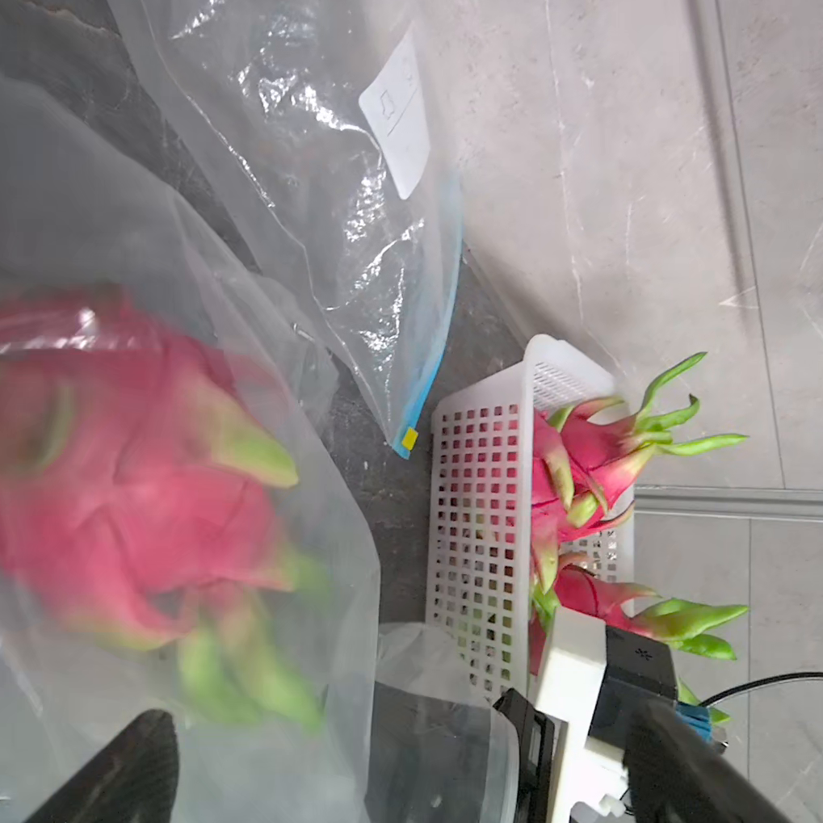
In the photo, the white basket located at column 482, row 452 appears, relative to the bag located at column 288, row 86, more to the right.
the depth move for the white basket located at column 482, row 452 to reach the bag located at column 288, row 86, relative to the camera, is closer
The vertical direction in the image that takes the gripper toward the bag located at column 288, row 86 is up.
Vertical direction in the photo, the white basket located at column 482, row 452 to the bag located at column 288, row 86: up.
